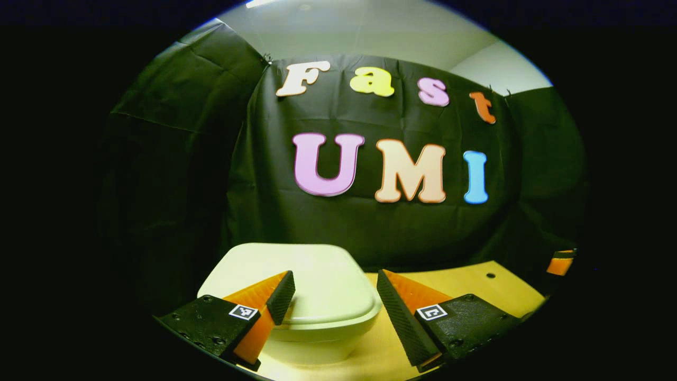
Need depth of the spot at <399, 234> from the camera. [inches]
About 26.8in.
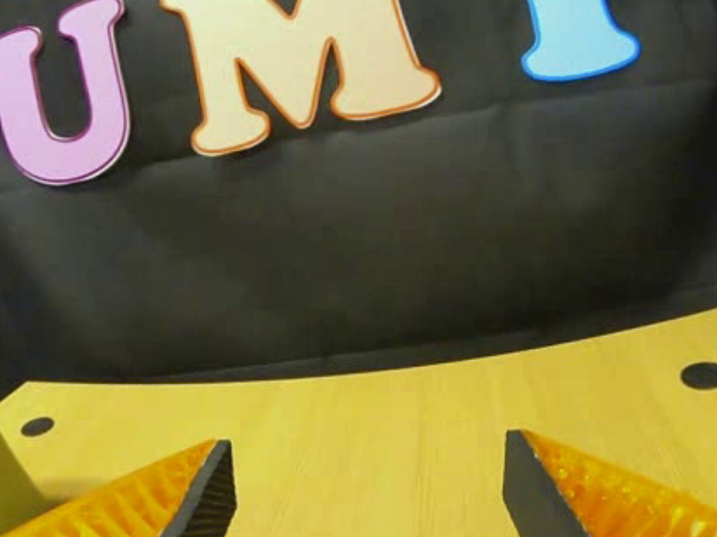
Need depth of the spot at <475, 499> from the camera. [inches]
About 18.3in.
